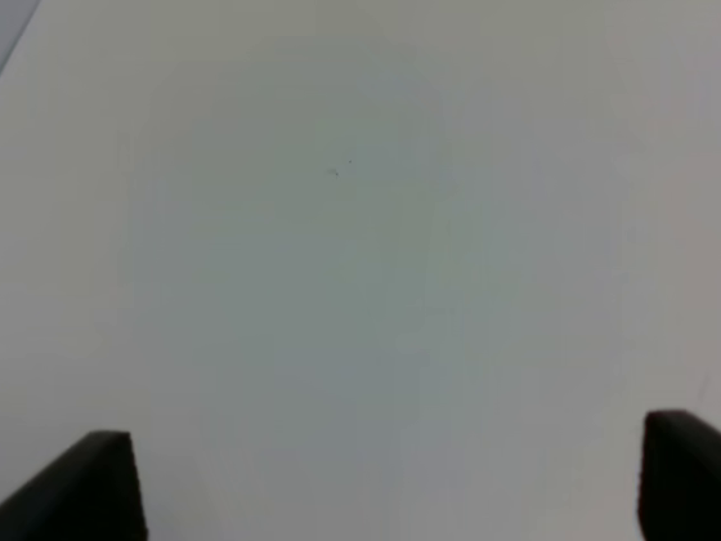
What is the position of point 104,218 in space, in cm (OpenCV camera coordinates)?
(-15.0, -3.1, 46.2)

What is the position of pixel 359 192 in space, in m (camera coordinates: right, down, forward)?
(0.000, -0.047, 0.473)

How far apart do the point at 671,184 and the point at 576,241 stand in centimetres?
7.7

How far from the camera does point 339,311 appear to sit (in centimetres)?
42.5

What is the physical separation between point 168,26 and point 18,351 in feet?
0.890

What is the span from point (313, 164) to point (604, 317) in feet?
0.643

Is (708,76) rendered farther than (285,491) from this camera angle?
Yes

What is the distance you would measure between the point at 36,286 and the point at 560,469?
293 millimetres

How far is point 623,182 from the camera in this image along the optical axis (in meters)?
0.477

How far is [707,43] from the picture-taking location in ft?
1.811

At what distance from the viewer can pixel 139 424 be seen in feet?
1.267

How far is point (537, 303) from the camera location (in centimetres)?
42.8

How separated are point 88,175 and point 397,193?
7.46 inches

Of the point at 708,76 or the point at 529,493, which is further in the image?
the point at 708,76

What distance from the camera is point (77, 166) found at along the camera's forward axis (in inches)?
19.15

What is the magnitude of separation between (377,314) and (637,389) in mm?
139

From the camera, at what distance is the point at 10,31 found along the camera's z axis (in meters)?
0.551

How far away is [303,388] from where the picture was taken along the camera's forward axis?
398 millimetres

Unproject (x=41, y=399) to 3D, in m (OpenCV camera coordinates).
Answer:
(-0.158, 0.064, 0.392)

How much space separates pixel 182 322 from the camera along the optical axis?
420 millimetres
